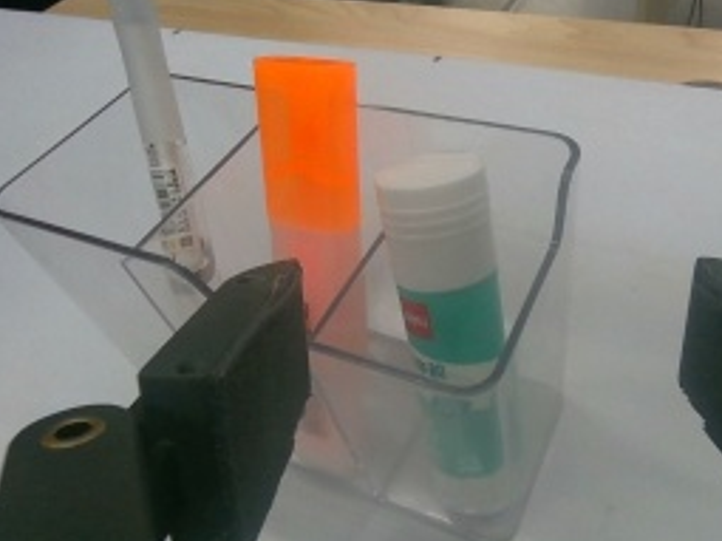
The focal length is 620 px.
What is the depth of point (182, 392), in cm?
6.9
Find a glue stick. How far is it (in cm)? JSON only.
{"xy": [443, 250], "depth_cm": 13.8}
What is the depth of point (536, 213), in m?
0.15
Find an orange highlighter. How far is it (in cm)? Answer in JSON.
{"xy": [310, 148], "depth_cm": 14.8}
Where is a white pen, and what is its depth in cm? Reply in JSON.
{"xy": [154, 94], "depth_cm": 16.8}
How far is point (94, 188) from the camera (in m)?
0.17
